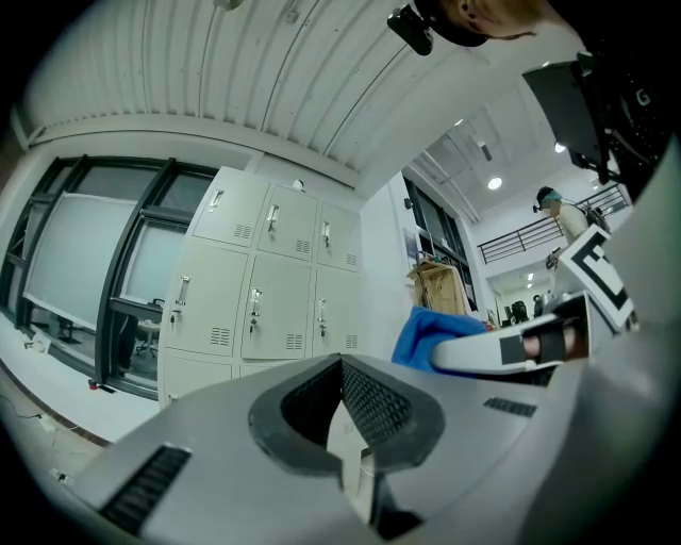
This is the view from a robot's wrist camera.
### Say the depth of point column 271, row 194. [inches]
Roughly 30.9 in.

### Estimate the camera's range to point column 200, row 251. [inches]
Roughly 21.0 in.

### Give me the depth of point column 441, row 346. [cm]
Roughly 11.4 cm.

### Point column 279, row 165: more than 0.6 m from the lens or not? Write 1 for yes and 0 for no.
1

